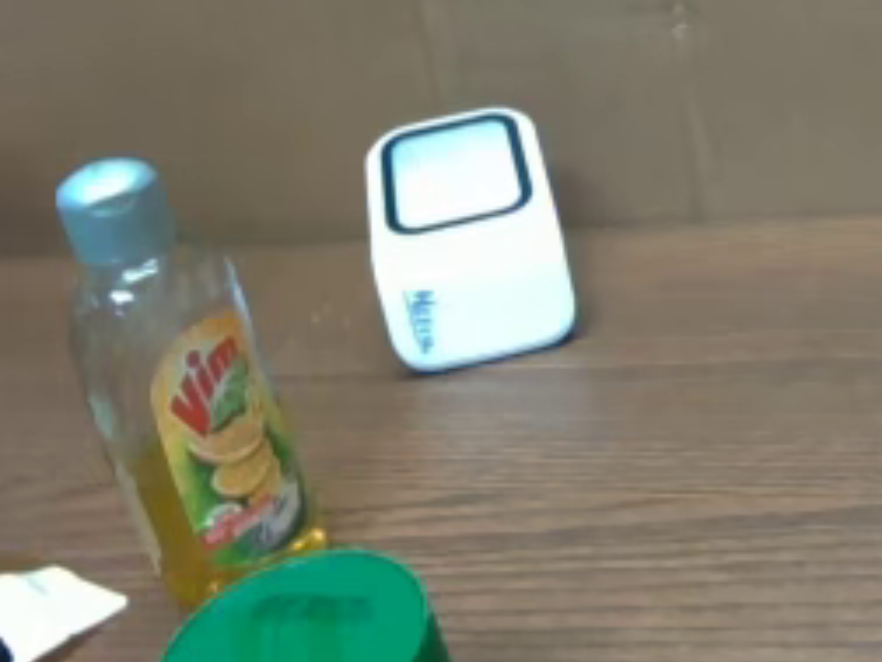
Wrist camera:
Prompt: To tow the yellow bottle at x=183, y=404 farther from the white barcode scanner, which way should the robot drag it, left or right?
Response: left

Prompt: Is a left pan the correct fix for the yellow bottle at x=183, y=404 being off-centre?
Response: yes

